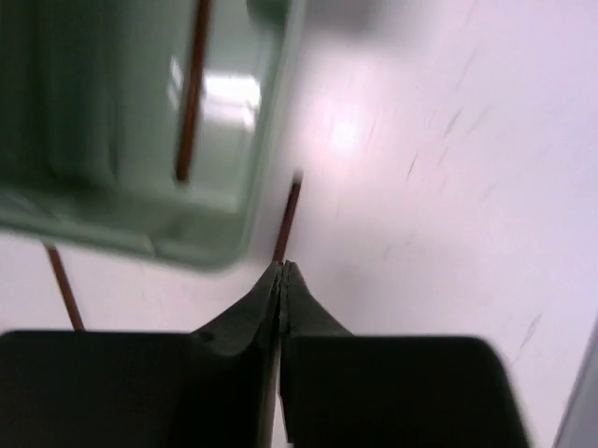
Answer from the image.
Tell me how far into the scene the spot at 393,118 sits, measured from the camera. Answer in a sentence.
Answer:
I'd say 26.9 cm.
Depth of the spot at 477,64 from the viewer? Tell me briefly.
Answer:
26.2 cm.
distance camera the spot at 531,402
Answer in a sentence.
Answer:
The spot at 531,402 sits about 31.6 cm away.
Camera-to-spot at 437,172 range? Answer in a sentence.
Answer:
Its depth is about 27.7 cm.
